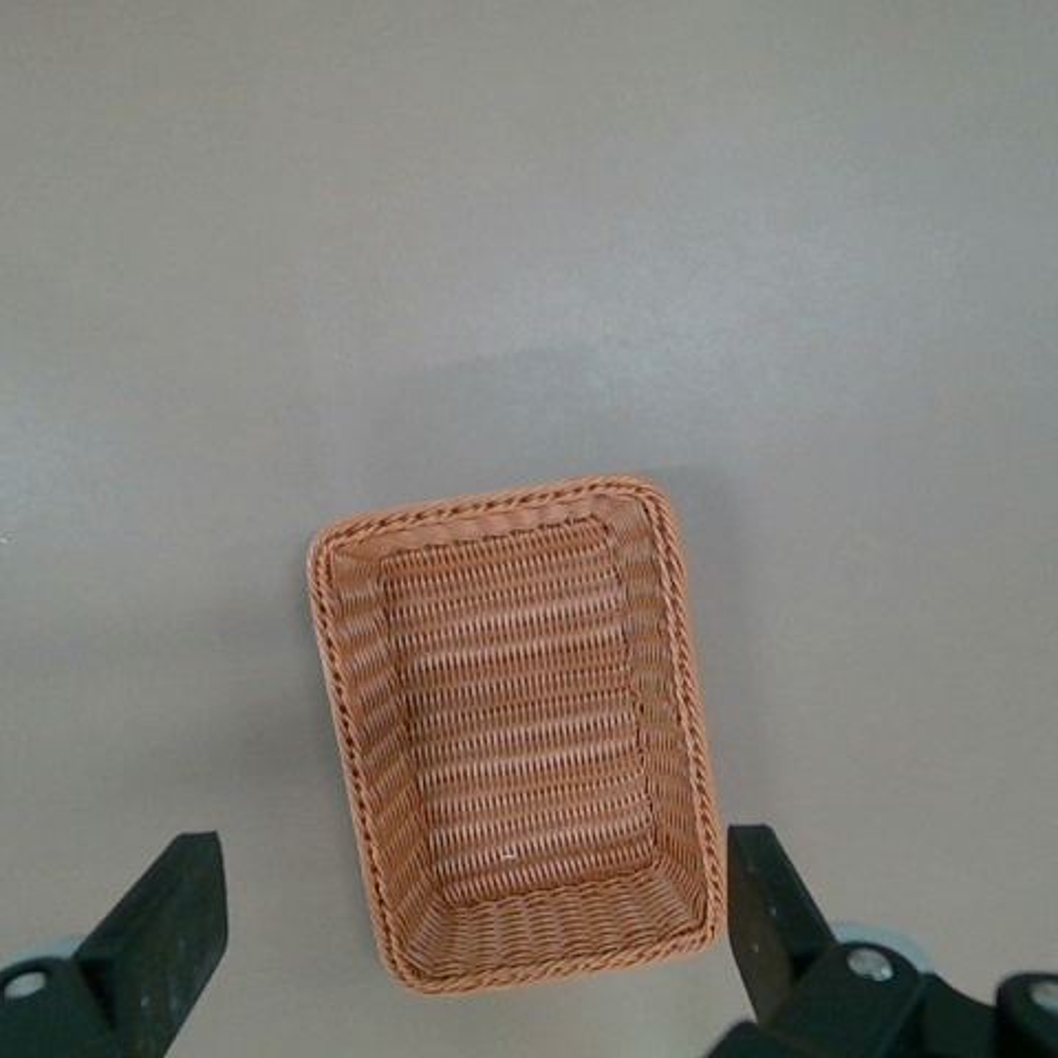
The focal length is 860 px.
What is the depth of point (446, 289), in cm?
59.8
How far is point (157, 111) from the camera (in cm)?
58.4
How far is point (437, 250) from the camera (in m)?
0.59
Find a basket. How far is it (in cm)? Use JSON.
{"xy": [501, 629], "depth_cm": 61.9}
